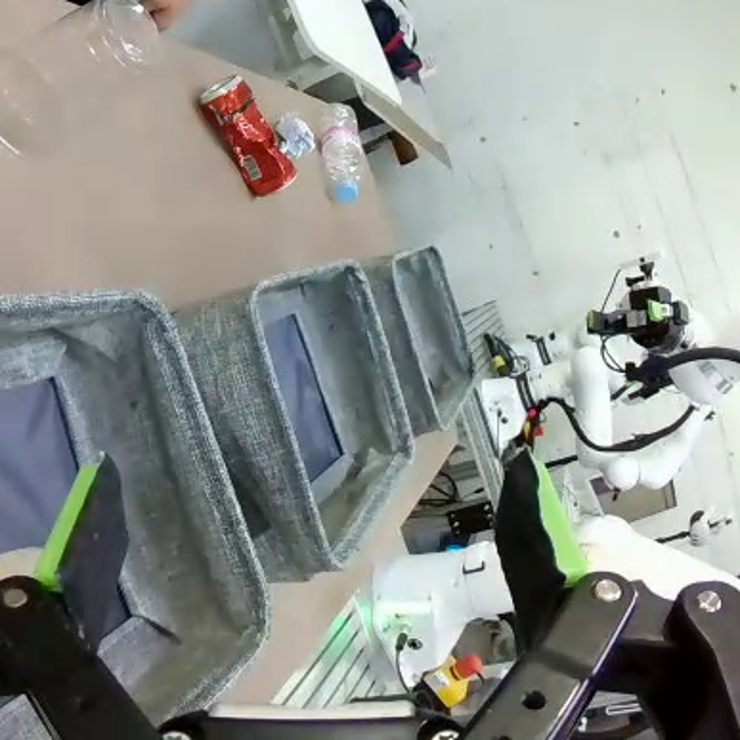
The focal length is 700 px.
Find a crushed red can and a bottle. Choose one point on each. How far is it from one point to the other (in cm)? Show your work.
Crushed red can: at (232, 109), depth ≈ 68.1 cm
Bottle: at (337, 129), depth ≈ 96.9 cm
Gap across the image ≈ 14.1 cm
Depth gap = 96.9 - 68.1 = 28.8 cm
Total distance = √(gap across the image² + depth gap²) = √(14.1² + 28.8²) = 32.1 cm
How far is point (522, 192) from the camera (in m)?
3.551
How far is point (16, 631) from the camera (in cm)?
8.9
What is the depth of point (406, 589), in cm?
95.3
